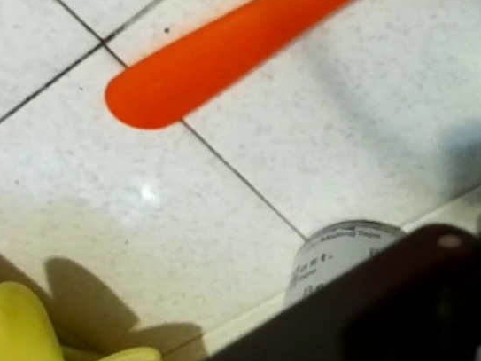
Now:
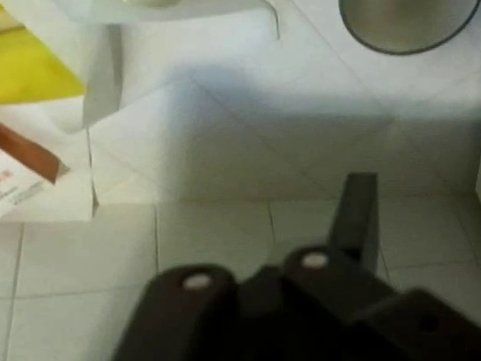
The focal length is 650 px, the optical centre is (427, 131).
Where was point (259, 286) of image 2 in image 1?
on the gripper
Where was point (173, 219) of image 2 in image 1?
out of view
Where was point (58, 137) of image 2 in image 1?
out of view
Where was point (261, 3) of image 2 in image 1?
out of view
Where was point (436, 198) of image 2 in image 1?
out of view
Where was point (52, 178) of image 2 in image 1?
out of view
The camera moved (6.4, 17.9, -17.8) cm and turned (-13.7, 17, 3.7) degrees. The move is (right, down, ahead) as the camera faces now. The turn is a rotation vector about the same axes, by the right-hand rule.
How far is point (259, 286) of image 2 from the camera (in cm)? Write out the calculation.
Match in image 1: it moves with the camera, so can't triangulate
Depth ≈ 11.6 cm
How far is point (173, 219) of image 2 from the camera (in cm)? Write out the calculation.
Match in image 1: out of view, so can't triangulate
Depth ≈ 62.7 cm
